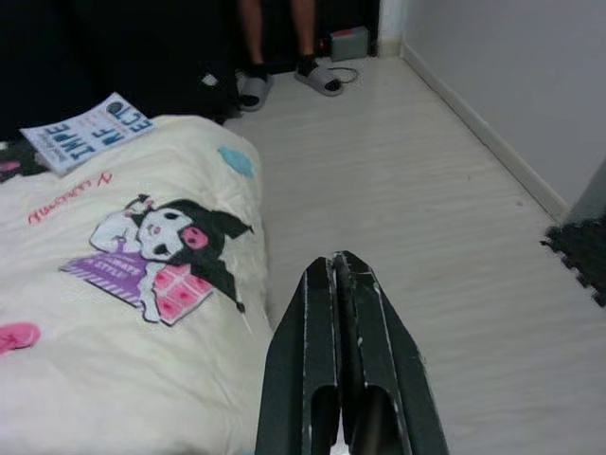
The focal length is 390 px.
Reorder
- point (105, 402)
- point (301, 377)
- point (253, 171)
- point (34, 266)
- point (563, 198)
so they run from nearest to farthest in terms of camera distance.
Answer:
point (301, 377), point (105, 402), point (34, 266), point (253, 171), point (563, 198)

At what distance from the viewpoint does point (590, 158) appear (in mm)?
920

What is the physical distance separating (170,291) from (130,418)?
141mm

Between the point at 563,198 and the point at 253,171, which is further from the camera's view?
the point at 563,198

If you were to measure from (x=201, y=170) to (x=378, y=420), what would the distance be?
2.110 ft

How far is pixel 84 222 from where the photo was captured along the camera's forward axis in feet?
1.831

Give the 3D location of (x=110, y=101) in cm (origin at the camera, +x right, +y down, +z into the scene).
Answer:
(-40.2, -25.4, 79.1)

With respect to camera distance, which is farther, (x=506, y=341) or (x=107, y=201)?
(x=506, y=341)

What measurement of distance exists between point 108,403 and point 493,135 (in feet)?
4.219

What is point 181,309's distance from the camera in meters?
0.430

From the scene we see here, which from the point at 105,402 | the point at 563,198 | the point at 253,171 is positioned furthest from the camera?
the point at 563,198

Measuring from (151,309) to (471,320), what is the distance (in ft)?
2.409

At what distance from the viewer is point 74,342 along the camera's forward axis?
393 millimetres

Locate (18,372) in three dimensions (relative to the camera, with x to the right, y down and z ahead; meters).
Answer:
(-0.274, 0.138, 0.368)

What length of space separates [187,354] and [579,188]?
3.327 ft

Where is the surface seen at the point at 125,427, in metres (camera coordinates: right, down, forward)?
(-0.156, 0.173, 0.333)

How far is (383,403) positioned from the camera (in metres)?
0.066

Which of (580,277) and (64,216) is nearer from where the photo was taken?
(64,216)

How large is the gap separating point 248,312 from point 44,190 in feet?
1.416

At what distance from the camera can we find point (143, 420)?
0.339 m

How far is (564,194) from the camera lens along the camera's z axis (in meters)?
1.022

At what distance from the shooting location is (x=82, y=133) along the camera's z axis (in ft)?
2.377

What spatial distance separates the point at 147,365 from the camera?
0.373m
